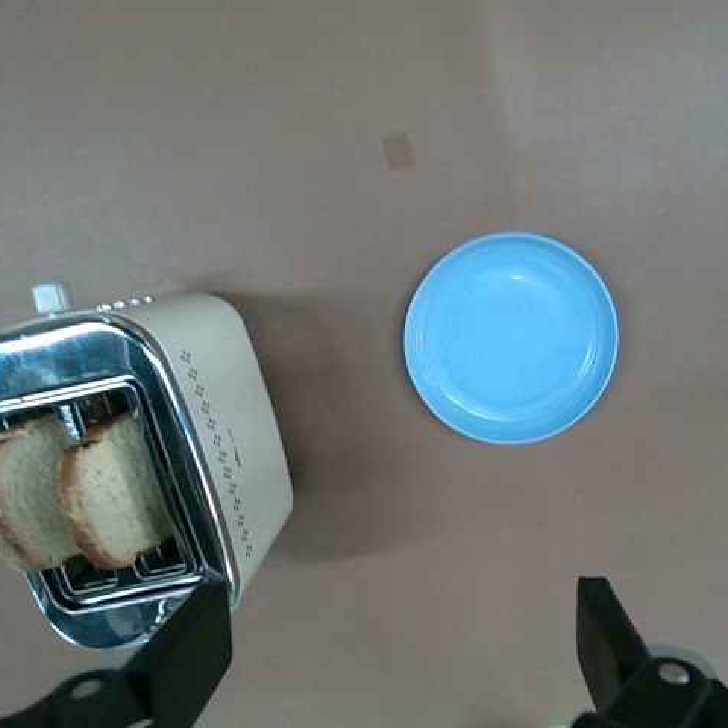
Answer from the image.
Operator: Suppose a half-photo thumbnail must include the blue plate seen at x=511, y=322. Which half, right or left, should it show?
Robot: Right
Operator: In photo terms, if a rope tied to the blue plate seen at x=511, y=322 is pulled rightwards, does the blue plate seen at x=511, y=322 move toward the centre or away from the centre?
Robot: Away from the centre
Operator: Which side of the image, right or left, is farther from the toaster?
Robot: Right
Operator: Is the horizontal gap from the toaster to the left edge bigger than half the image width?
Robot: No
